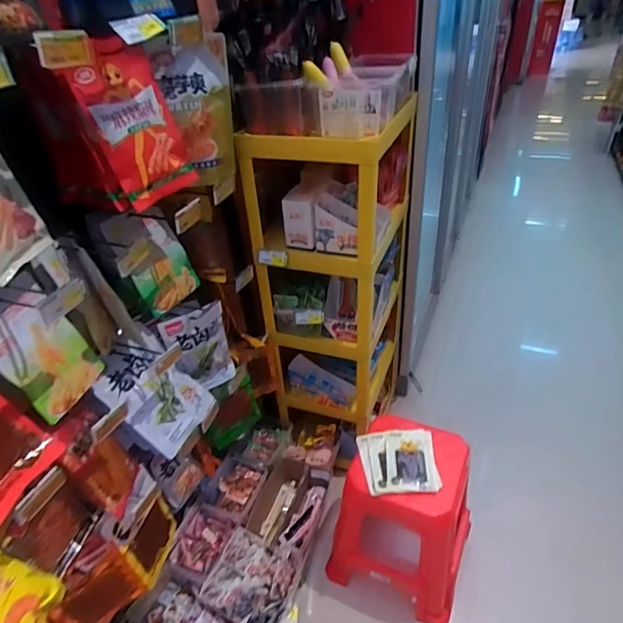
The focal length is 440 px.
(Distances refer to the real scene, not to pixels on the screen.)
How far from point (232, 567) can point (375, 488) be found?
1.562ft

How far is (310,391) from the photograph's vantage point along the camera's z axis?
61.82 inches

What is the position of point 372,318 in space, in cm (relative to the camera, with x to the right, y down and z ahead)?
(18.1, 2.9, 132.4)

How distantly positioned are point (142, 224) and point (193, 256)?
14.4cm

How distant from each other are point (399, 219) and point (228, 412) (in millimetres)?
838

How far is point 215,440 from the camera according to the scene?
1379 millimetres

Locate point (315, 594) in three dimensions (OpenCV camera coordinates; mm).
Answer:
(15, 932, 1369)

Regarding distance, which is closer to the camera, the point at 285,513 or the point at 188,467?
the point at 188,467

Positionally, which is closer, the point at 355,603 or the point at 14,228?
the point at 14,228

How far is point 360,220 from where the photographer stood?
1.113 metres

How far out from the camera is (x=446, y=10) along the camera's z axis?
68.51 inches

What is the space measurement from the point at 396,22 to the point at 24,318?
46.19 inches

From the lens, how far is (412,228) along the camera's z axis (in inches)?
62.78

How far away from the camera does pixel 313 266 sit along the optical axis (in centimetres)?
126.5

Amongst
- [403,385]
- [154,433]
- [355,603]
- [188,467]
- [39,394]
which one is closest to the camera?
[39,394]

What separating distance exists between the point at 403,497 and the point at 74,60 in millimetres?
1105

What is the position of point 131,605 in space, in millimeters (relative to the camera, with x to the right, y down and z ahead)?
(-507, 830, 1170)

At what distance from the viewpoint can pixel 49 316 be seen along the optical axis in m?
0.683

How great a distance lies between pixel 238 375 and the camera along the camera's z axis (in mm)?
1268

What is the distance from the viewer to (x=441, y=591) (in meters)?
1.209

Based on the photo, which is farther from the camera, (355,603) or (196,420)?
(355,603)

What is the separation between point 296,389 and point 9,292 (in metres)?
0.996

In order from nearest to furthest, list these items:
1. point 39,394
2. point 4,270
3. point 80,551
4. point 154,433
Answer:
point 4,270, point 39,394, point 80,551, point 154,433
